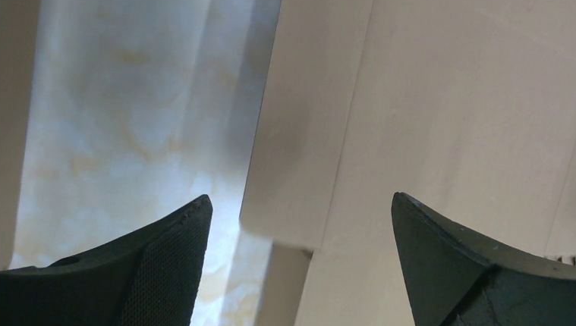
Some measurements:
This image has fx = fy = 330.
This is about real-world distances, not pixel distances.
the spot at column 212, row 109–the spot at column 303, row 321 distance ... 20.1 cm
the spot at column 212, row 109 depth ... 22.4 cm
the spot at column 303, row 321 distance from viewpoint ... 29.3 cm
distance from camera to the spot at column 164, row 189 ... 22.5 cm
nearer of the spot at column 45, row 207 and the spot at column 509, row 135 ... the spot at column 45, row 207
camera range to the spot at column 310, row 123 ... 18.6 cm
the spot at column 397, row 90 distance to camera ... 20.6 cm
